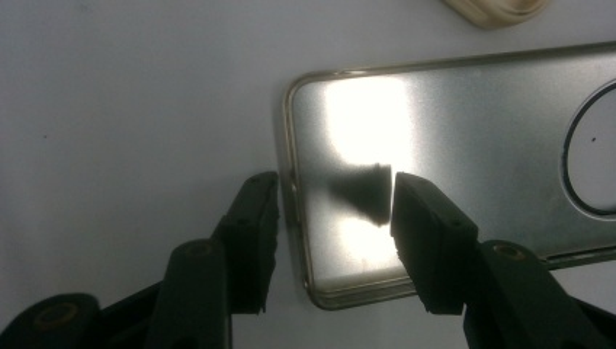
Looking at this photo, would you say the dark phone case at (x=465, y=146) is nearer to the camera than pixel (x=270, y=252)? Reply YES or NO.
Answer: NO
